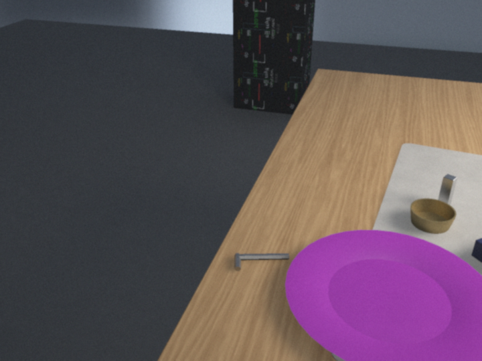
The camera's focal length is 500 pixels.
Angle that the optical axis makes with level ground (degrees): 30°
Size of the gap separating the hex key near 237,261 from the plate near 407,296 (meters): 0.016 m
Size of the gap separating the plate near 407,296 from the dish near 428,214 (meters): 0.038 m
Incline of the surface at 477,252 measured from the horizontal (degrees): 90°
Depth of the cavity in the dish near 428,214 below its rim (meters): 0.022 m
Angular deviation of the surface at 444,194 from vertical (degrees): 0°
